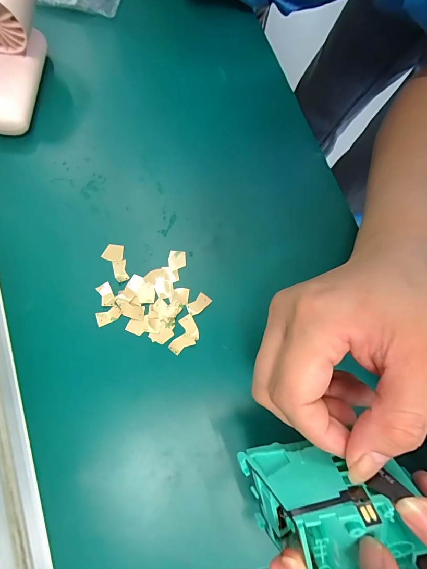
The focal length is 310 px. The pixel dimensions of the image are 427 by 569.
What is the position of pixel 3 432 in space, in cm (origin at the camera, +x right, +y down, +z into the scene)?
(-15.6, 10.9, 20.1)

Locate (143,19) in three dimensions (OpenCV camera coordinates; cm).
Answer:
(-7.6, -27.0, 32.5)

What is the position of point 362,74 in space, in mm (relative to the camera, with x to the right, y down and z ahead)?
(246, -355, 588)

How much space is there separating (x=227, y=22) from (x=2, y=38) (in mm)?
214

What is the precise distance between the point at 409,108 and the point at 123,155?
0.226 m

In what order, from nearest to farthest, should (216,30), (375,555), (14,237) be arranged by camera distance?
1. (375,555)
2. (14,237)
3. (216,30)

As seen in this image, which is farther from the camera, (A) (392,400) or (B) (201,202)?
(B) (201,202)

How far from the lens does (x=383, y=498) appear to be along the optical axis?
0.134 m

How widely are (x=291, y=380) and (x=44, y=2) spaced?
1.399ft

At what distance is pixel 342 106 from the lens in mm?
651

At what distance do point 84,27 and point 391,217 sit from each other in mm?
342

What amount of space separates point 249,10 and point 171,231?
0.263m

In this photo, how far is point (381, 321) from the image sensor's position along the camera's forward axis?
139 millimetres

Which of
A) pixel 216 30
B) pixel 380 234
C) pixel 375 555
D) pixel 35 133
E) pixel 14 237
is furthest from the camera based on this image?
pixel 216 30

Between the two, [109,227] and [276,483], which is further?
[109,227]

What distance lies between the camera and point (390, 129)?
0.863 feet

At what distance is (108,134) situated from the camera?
279 millimetres

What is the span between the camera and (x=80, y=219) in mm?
254

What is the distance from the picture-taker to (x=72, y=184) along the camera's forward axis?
0.863ft

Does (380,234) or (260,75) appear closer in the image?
(380,234)

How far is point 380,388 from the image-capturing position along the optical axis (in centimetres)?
14.2

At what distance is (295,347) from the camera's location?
139 millimetres
